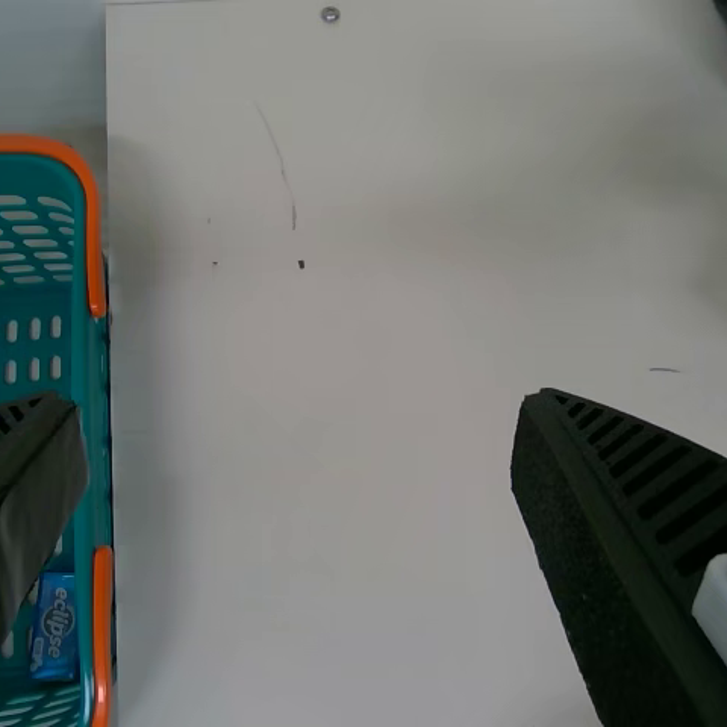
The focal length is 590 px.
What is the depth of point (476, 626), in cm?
34.8
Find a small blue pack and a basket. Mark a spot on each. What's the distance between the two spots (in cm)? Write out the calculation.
Small blue pack: pixel (53, 630), depth ≈ 44.0 cm
Basket: pixel (93, 364), depth ≈ 32.4 cm
Difference in the image plane ≈ 21.8 cm
Depth difference = 44.0 - 32.4 = 11.6 cm
Total distance = √(difference in the image plane² + depth difference²) = √(21.8² + 11.6²) = 24.7 cm
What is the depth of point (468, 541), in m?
0.360
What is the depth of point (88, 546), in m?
0.288
